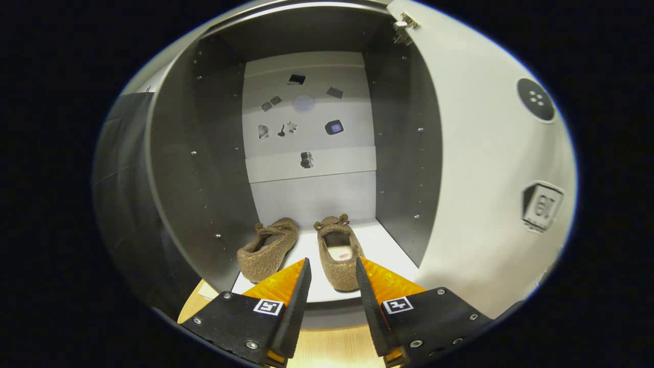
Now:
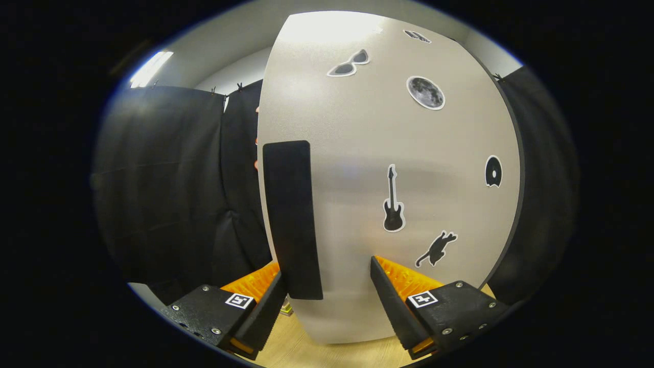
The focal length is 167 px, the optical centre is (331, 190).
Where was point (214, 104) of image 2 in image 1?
[146, 102]
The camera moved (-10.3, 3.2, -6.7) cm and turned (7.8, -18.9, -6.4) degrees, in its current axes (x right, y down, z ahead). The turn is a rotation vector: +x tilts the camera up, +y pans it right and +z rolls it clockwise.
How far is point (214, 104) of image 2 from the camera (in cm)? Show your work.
In image 1: (146, 102)
Lens distortion: too large to triangulate
Depth ≈ 68.5 cm
